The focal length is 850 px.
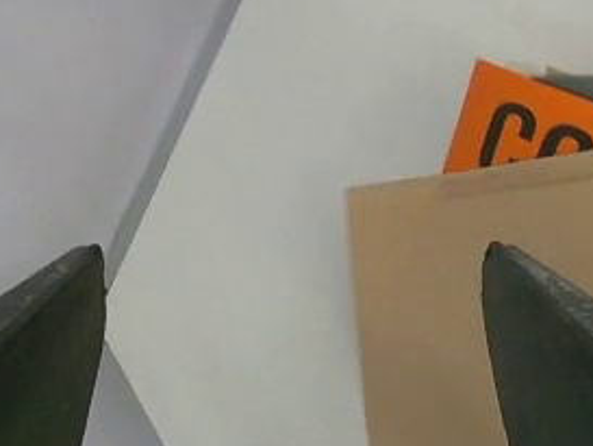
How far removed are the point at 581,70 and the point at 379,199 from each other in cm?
8.3

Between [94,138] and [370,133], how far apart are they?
0.182 metres

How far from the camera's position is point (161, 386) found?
1.591ft

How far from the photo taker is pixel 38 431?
0.376ft

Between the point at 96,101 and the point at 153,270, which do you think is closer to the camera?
the point at 96,101

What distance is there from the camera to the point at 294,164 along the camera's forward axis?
39.9cm

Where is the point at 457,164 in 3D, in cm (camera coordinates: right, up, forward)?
(5.0, 1.9, 26.5)

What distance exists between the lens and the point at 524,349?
12.8cm

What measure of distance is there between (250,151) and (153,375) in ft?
0.501

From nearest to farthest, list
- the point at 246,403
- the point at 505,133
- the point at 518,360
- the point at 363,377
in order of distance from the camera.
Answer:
the point at 518,360 → the point at 505,133 → the point at 363,377 → the point at 246,403

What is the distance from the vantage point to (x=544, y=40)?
0.299 m

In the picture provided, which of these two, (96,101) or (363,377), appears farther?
(96,101)

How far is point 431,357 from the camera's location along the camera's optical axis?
270mm

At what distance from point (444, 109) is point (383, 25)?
1.96 inches

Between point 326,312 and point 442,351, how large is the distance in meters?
0.123

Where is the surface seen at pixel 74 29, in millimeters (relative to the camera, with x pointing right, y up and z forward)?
(-109, 96, 414)

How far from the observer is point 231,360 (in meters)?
0.438

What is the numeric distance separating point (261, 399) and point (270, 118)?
0.137 metres

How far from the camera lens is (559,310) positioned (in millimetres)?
112

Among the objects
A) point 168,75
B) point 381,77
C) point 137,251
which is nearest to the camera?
point 381,77

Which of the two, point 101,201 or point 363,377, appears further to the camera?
point 101,201

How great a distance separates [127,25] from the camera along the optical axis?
42.9 centimetres

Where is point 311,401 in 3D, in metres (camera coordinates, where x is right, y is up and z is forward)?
(0.007, -0.081, 0.395)
